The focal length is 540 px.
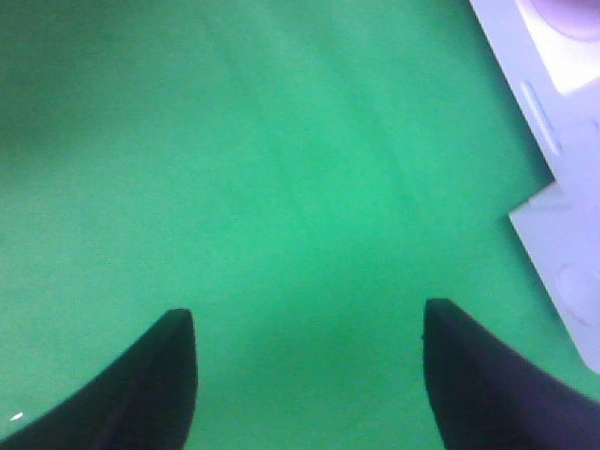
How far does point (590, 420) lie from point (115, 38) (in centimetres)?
23.2

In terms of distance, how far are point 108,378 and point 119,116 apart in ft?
0.569

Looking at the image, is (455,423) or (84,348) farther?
(84,348)

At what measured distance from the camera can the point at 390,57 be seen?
267mm

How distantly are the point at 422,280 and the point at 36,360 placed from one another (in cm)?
17.8

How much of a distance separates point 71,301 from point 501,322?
0.677ft

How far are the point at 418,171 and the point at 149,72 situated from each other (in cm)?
13.7

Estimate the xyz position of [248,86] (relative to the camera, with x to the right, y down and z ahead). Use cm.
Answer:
(-2.4, -6.5, 25.1)

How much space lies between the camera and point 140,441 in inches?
3.35

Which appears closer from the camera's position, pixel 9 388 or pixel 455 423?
pixel 455 423

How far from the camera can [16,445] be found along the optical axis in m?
0.071

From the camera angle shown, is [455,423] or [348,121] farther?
[348,121]

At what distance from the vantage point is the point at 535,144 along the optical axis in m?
0.287

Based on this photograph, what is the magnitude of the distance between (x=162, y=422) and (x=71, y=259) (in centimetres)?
15.7

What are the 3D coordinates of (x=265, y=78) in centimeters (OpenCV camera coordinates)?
(-1.6, -7.0, 25.3)

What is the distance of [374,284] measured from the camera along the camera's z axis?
264mm

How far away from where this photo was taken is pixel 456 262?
10.81 inches

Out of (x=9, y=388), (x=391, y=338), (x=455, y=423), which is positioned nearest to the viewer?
(x=455, y=423)

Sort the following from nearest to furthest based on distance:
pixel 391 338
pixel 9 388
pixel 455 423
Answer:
pixel 455 423, pixel 9 388, pixel 391 338

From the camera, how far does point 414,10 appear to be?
27.0cm

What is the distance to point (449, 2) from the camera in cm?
27.6

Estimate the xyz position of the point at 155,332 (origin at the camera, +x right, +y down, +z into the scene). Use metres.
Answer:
(-0.028, 0.021, 0.105)

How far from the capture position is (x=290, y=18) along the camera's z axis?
256 mm
